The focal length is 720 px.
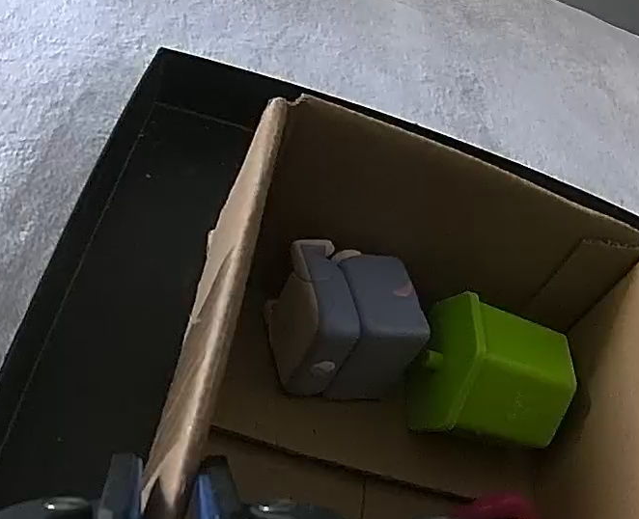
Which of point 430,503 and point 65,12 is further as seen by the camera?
point 65,12

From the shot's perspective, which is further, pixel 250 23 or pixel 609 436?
pixel 250 23

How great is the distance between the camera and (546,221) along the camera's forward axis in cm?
23.2

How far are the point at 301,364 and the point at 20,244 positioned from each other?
0.394 ft

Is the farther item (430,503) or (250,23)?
(250,23)

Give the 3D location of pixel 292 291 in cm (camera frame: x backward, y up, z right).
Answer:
(-23.2, -1.0, -0.9)

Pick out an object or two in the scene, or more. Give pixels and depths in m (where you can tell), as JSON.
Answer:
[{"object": "green block toy", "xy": [495, 376], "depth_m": 0.224}, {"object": "grey-purple block toy", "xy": [341, 323], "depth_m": 0.218}, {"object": "black tray", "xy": [46, 333]}, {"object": "cardboard box", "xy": [635, 429], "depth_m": 0.209}]

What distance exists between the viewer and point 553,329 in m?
0.26

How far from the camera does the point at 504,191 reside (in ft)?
0.74

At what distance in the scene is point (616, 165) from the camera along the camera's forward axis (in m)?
0.48

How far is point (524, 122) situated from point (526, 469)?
0.947 feet

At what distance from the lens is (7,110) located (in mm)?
309

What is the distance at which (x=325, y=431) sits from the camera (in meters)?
0.23

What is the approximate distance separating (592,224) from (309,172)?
9.7 cm

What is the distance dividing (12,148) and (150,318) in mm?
108

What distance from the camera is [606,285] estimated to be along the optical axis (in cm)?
24.5

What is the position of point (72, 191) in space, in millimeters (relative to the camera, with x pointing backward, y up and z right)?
(-285, 29, -102)

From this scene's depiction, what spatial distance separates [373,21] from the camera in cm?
50.6
